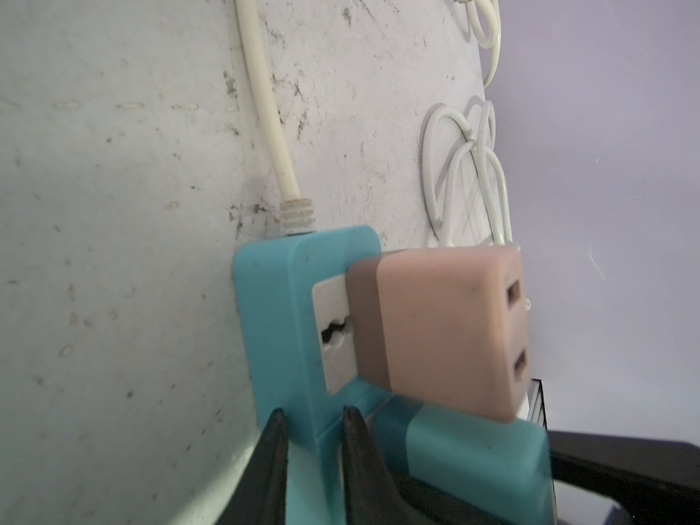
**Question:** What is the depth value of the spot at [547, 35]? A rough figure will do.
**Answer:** It's 0.37 m away.

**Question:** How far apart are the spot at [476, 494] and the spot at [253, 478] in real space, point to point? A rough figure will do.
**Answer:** Roughly 0.06 m in a straight line.

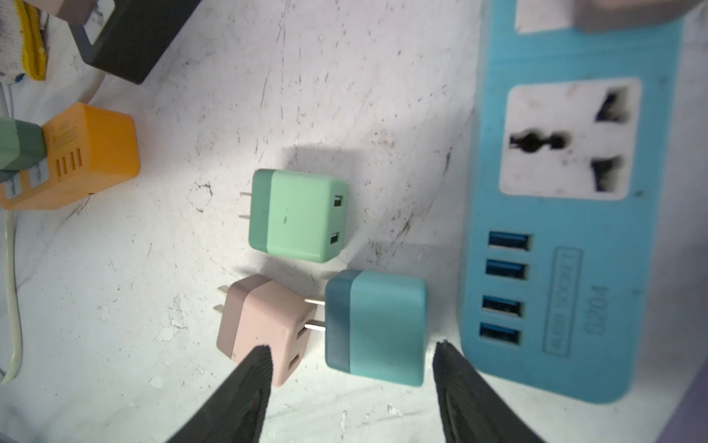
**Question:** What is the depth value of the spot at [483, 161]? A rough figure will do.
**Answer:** It's 0.09 m away.

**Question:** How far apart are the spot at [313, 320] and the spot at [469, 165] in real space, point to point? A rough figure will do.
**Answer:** Roughly 0.11 m in a straight line.

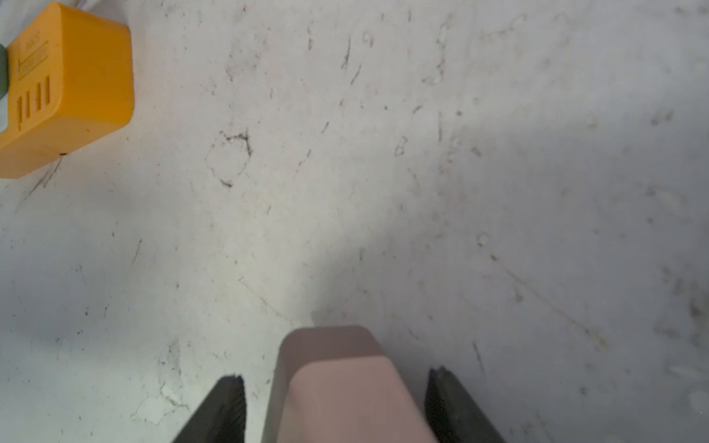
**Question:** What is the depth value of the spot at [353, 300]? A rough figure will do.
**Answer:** It's 0.12 m away.

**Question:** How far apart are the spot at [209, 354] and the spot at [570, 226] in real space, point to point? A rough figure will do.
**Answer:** Roughly 0.13 m in a straight line.

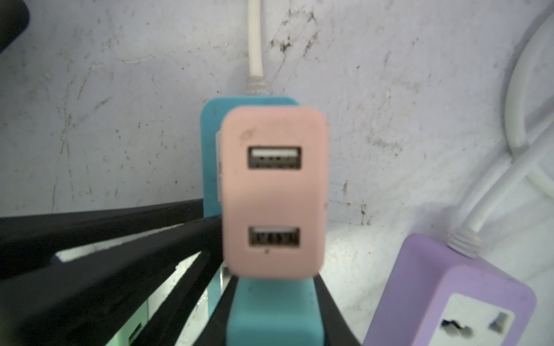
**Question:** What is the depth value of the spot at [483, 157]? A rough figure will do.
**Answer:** It's 0.12 m away.

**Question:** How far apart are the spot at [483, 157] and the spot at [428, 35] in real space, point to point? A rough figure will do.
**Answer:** Roughly 0.08 m in a straight line.

